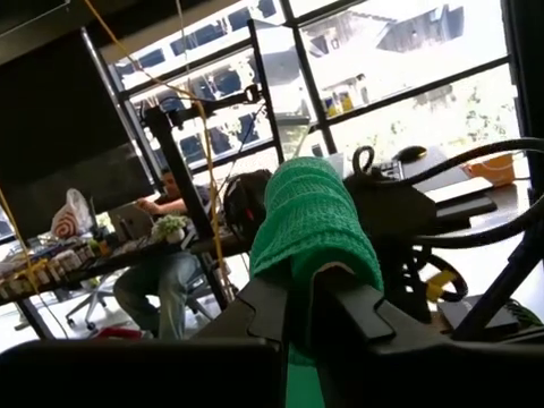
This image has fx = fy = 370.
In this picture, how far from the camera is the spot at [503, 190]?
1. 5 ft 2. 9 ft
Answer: 2. 9 ft
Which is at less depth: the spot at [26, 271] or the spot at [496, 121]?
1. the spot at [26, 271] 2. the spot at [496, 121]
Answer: 1. the spot at [26, 271]
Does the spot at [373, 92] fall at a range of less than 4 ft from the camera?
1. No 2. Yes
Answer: 1. No
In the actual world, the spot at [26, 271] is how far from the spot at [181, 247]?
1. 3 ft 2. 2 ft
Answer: 1. 3 ft
